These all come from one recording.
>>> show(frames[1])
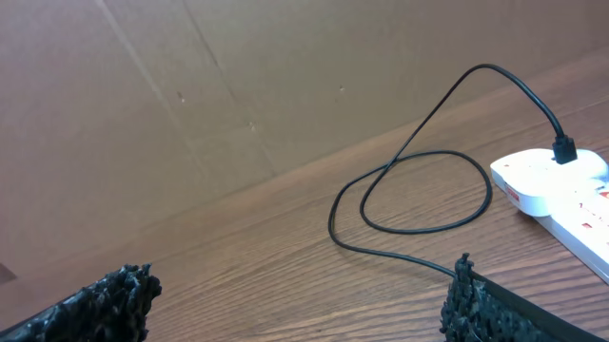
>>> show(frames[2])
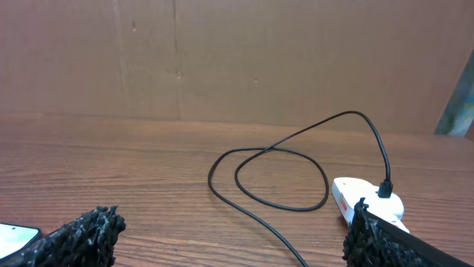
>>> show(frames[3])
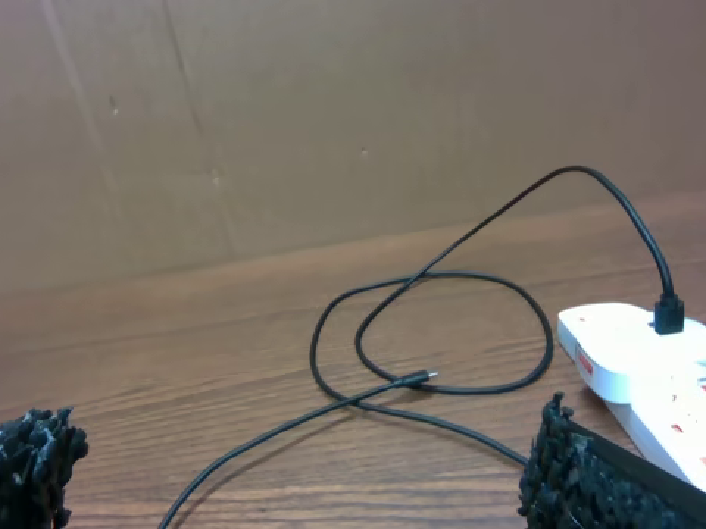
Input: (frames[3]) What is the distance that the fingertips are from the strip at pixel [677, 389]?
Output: It's 11.0 in.
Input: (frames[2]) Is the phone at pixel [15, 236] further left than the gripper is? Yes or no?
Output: yes
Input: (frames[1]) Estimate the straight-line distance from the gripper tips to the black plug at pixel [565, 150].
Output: The gap is 10.9 in.
